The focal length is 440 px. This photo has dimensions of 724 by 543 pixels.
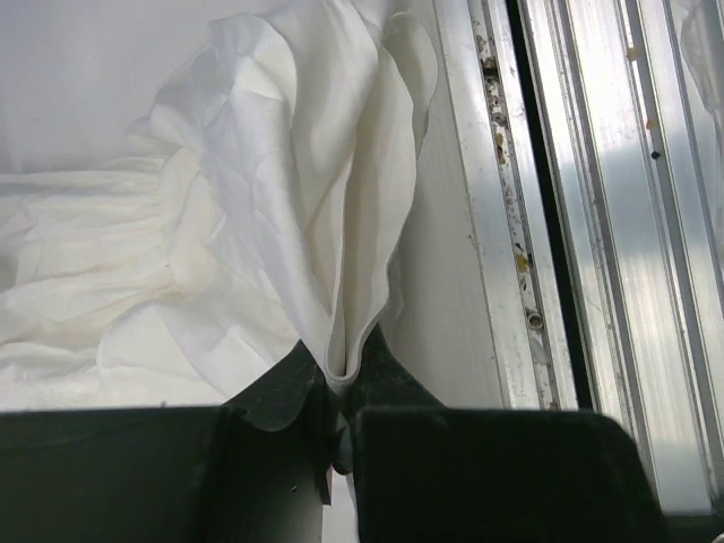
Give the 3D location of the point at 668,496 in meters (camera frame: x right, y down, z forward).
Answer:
(0.144, 0.104, 0.209)

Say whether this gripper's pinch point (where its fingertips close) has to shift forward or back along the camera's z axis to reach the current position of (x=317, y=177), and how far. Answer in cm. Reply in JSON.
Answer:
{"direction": "back", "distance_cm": 3.3}

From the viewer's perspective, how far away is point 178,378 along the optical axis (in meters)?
0.25

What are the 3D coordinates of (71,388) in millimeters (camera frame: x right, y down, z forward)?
(-180, 68, 268)

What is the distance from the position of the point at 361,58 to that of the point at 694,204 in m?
0.18

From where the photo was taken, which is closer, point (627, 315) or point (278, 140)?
point (278, 140)

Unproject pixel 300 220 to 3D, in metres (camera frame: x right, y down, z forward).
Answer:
(-0.016, -0.015, 0.112)

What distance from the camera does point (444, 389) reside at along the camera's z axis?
9.29 inches

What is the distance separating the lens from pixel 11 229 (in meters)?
0.29

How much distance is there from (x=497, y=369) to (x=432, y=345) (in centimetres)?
3.5

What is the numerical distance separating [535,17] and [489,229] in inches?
4.24

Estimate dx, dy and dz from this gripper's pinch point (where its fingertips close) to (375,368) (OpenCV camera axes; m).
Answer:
(0.008, 0.004, -0.051)

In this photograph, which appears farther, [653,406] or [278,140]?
[653,406]

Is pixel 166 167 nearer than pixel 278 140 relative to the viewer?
No

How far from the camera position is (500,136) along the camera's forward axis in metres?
0.23

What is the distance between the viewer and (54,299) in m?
0.28

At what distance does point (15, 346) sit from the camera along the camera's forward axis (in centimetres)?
28.0

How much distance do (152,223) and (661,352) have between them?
0.953 ft

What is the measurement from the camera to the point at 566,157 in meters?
0.22

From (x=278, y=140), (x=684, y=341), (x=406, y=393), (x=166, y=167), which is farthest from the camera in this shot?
(x=166, y=167)

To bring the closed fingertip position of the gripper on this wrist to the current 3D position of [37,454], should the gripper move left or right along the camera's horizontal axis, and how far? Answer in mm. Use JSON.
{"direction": "left", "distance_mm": 18}

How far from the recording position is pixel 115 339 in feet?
0.84

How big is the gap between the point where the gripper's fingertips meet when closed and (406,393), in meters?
0.07

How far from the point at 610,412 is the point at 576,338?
3.9 centimetres

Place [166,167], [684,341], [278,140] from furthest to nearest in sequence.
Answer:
[166,167], [684,341], [278,140]

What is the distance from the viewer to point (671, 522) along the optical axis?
207 millimetres

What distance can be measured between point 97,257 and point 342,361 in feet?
0.80
